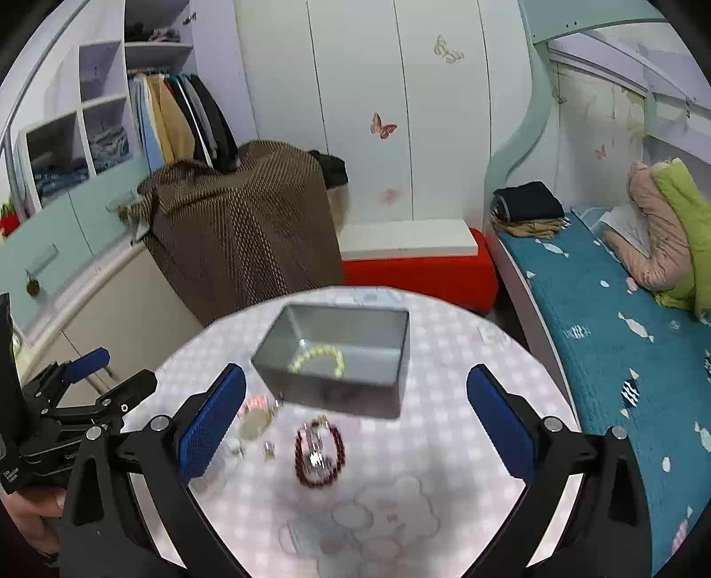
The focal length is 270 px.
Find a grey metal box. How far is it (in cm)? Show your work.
Location: (371, 340)
Opposite edges: (325, 409), (335, 305)
Span in the image = √((335 - 325)² + (409 - 305)²) = 104 px
Physical span ≈ 11.1 cm
Depth = focal length · physical span / span in the image = 270 · 11.1 / 104 = 28.8 cm
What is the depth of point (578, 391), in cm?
45.9
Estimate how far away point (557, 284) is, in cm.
74.9
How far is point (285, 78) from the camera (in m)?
0.988
